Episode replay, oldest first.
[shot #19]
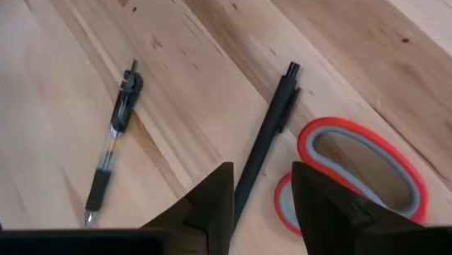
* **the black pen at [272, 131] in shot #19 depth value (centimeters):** 16.3
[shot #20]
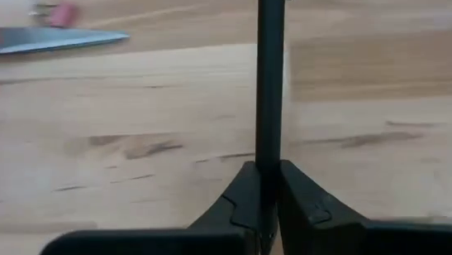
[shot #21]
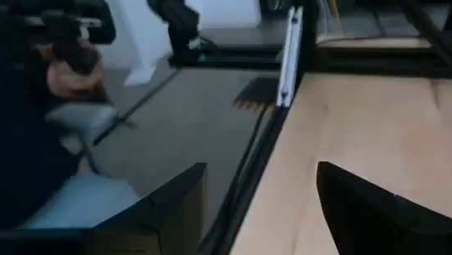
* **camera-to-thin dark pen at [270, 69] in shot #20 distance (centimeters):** 9.2
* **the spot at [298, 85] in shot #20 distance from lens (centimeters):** 13.3
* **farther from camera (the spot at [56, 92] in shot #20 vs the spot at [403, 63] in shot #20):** spot at [56, 92] in shot #20
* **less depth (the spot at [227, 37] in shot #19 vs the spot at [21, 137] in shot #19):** spot at [227, 37] in shot #19
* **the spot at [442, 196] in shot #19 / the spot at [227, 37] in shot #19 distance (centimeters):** 15.6
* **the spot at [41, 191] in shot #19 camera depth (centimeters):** 27.5
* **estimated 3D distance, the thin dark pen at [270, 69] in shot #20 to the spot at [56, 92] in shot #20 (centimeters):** 12.5
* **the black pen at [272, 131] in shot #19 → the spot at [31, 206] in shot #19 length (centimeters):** 27.0
